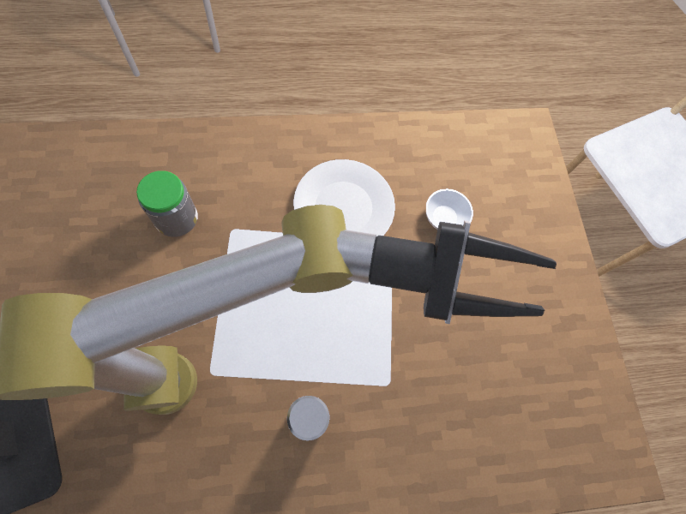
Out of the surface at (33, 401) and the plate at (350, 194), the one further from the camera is the plate at (350, 194).
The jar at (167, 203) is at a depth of 821 mm.
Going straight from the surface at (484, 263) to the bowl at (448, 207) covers 141 mm.
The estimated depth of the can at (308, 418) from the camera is 716 mm.
